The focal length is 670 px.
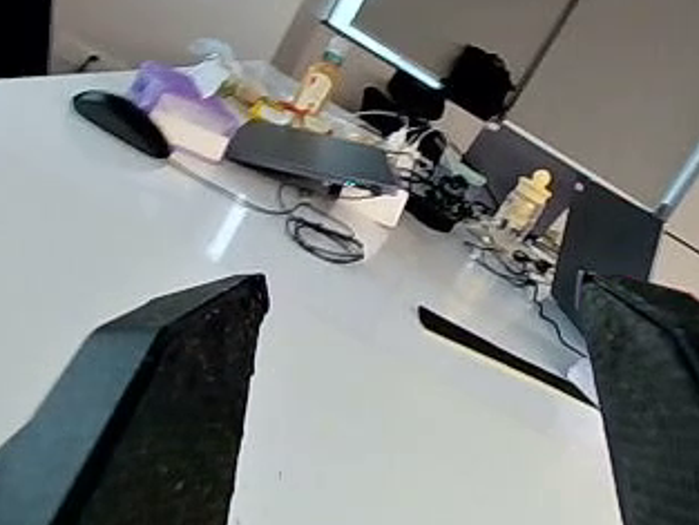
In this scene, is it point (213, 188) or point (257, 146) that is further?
point (257, 146)

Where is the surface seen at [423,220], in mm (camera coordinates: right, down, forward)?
(132, -75, 1183)

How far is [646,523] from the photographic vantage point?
0.249 feet

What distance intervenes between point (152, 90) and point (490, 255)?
665 mm

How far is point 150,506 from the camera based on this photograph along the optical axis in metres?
0.067

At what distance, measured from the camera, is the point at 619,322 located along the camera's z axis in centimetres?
8.3

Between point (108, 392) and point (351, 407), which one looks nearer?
point (108, 392)

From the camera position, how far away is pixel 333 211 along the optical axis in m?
0.910

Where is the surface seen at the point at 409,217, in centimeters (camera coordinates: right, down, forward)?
(10.5, -7.7, 115.7)

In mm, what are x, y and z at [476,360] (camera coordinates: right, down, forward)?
(129, 99, 675)

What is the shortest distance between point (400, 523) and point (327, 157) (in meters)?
0.649

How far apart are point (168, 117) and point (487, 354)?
0.435 meters

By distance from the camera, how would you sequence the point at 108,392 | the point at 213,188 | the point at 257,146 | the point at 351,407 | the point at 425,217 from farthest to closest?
the point at 425,217 → the point at 257,146 → the point at 213,188 → the point at 351,407 → the point at 108,392

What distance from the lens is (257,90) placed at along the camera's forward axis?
4.091ft

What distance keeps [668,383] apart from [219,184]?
70.2 centimetres

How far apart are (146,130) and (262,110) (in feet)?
1.534

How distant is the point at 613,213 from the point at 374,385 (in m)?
0.657

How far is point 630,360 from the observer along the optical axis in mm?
80

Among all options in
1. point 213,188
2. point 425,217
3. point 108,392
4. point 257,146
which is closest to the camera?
point 108,392

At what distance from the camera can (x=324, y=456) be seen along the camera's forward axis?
390 millimetres

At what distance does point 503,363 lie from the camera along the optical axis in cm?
72.2

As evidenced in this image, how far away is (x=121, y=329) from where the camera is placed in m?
0.077

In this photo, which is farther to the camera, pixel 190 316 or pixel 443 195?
pixel 443 195
